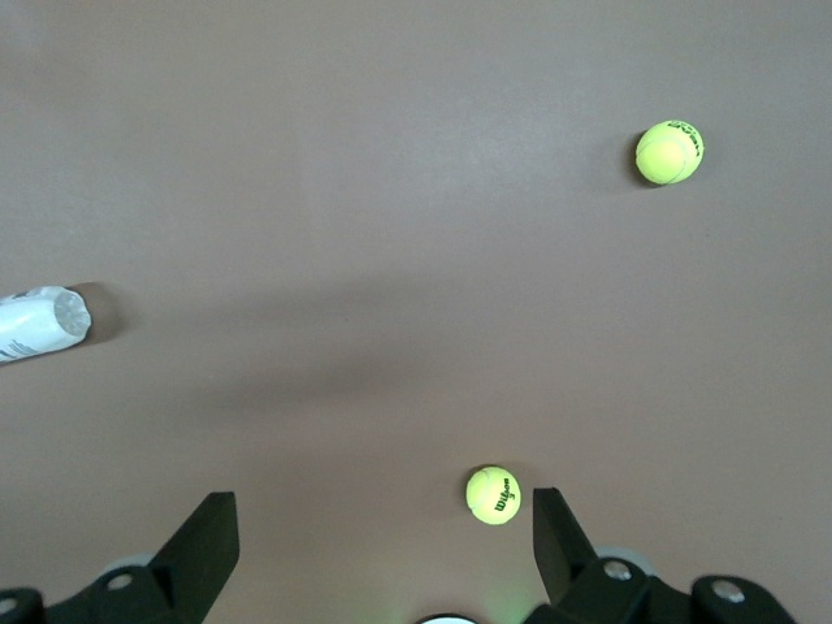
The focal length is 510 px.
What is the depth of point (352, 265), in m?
0.602
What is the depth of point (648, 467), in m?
0.655
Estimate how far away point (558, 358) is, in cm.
62.5
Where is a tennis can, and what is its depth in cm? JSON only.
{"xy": [39, 326], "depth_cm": 55.5}
